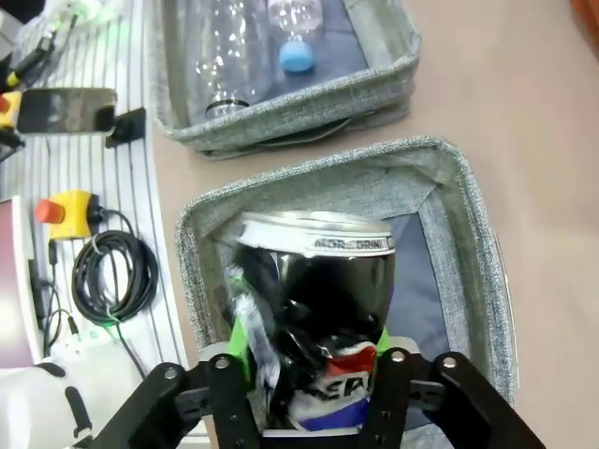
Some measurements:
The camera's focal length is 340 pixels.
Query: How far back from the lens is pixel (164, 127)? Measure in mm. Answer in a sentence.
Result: The camera sees pixel (164, 127) at a depth of 246 mm.
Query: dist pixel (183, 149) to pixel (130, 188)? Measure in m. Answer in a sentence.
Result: From pixel (183, 149) to pixel (130, 188) it is 0.219 m.
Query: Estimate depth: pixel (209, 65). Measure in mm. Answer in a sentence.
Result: Pixel (209, 65) lies at roughly 333 mm from the camera.
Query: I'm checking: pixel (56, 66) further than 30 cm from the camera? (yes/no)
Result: Yes.
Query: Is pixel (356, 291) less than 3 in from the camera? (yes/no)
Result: No.
